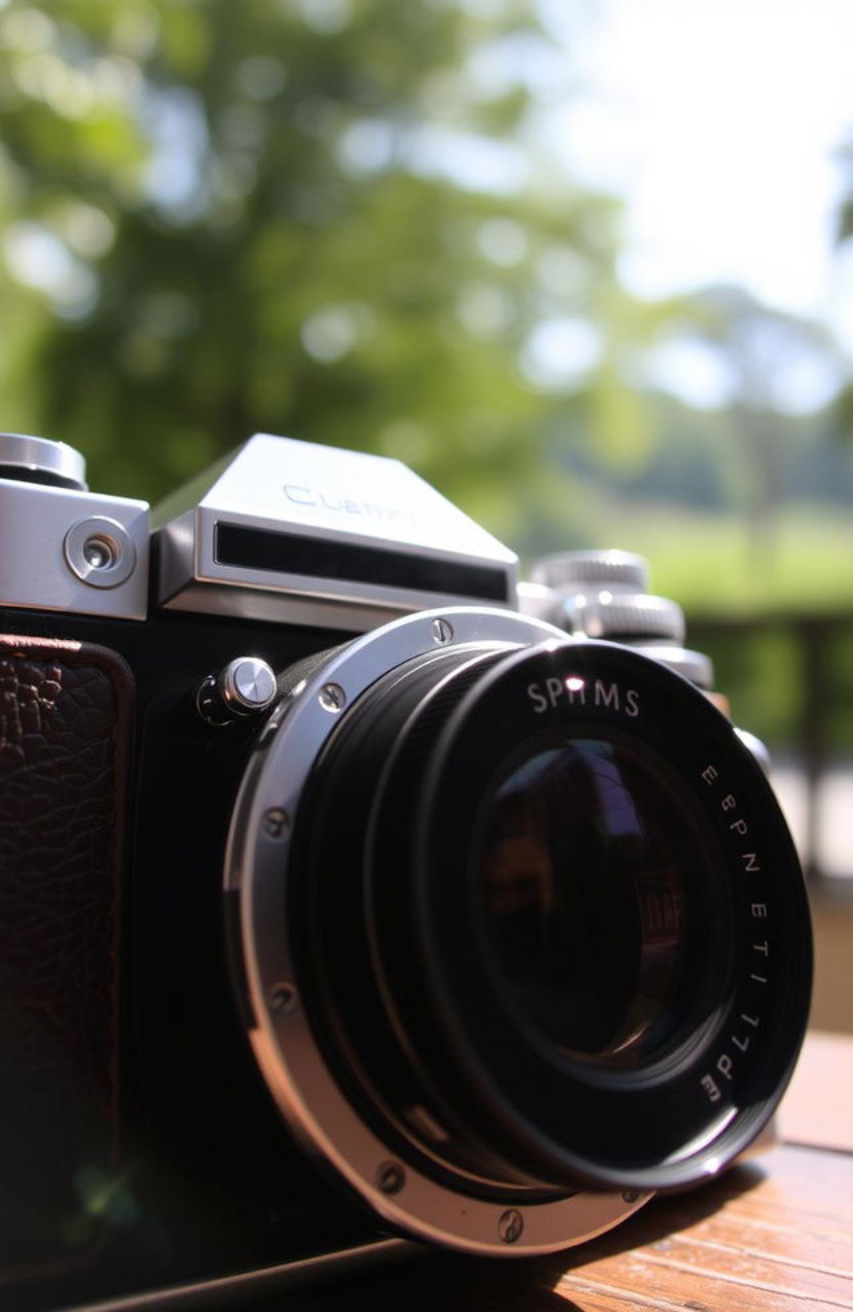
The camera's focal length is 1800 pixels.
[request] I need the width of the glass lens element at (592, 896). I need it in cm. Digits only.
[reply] 3.2
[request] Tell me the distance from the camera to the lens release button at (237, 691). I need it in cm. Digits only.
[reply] 18.1
